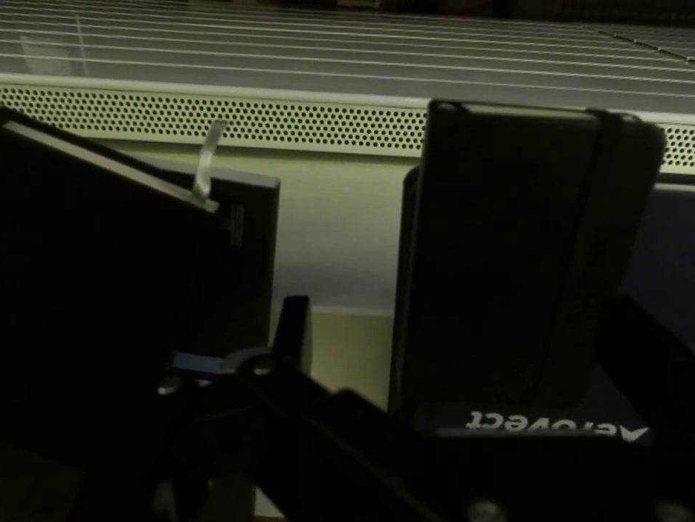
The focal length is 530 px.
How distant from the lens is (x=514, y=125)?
0.149 meters

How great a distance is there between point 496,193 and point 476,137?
0.060 feet

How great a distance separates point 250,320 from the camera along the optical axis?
216 millimetres

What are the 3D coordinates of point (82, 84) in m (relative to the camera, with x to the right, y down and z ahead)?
(-0.178, -0.119, 0.362)

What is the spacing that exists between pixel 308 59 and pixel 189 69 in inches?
4.56

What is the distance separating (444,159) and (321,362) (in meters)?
0.118

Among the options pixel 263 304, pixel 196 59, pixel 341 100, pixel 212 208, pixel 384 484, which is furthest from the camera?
pixel 196 59

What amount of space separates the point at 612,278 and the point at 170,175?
151 mm

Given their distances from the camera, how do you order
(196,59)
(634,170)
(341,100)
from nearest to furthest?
1. (634,170)
2. (341,100)
3. (196,59)

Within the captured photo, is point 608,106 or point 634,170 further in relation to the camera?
point 608,106

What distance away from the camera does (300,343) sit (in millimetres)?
128

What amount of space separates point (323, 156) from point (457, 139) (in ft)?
0.788

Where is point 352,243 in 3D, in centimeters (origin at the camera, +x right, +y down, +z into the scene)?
(0.3, -0.9, 27.8)

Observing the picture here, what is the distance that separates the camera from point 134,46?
1.623ft

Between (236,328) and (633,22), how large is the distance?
119.3 centimetres

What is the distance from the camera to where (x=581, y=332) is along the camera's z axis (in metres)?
0.179

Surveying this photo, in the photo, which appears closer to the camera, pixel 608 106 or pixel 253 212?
pixel 253 212

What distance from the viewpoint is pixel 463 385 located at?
0.195 m

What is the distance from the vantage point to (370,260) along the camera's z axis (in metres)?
0.261

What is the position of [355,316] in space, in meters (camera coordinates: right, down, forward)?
(0.003, 0.024, 0.226)

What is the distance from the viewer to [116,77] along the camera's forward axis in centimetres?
36.8

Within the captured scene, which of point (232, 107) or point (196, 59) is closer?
point (232, 107)

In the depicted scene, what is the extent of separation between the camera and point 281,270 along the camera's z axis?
9.77 inches
